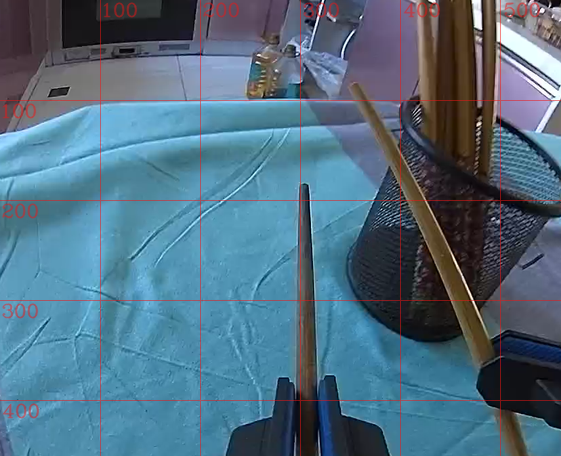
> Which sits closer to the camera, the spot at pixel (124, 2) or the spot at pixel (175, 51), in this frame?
the spot at pixel (124, 2)
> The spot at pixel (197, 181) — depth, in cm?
approx. 25.3 cm
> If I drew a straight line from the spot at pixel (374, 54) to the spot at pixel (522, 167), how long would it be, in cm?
approx. 120.8 cm
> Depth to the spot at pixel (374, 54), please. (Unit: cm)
approx. 125.9 cm
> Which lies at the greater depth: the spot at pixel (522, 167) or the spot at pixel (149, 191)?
the spot at pixel (149, 191)
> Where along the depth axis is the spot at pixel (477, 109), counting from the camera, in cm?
approx. 18.7 cm
